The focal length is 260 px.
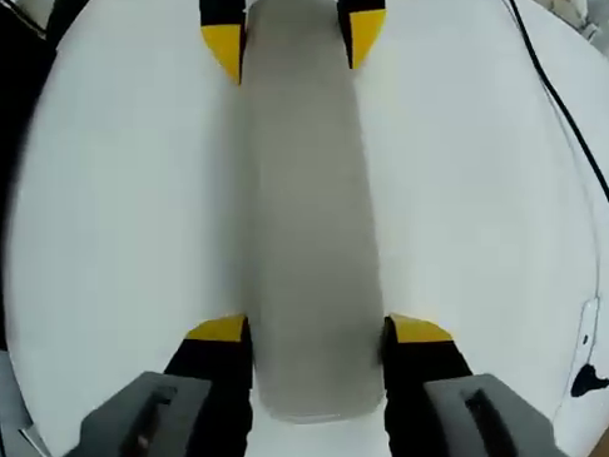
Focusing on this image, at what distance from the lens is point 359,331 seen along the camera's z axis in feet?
0.327

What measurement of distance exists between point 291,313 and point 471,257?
0.109m

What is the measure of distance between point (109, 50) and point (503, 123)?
1.102 ft

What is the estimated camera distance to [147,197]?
0.438 ft

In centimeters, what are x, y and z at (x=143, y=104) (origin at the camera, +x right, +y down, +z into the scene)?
(-11.0, -8.1, 14.0)

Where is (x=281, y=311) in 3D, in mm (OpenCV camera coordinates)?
(-9, 32, 99)

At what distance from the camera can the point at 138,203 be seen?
0.133 metres

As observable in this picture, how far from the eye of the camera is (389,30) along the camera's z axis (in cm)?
15.1

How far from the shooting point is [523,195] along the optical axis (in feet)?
0.455

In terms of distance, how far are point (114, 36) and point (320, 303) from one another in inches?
11.06

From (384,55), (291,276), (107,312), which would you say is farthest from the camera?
(384,55)

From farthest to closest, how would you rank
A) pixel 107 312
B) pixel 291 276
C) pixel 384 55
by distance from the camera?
pixel 384 55 > pixel 107 312 > pixel 291 276

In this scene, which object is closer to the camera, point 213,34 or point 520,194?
point 213,34

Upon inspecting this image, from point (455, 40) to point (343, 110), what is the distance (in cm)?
15.9

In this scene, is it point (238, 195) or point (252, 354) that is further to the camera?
point (238, 195)

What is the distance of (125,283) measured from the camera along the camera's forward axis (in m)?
0.128

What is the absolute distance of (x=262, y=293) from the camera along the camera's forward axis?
10.0cm

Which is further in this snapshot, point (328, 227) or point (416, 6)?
point (416, 6)

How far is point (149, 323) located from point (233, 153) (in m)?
0.109

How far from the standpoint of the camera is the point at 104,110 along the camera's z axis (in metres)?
0.140

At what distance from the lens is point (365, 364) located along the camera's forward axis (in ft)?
0.329

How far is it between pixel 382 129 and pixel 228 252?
0.358 feet

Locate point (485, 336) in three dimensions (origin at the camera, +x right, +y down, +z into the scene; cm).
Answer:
(11.2, 7.1, 12.8)
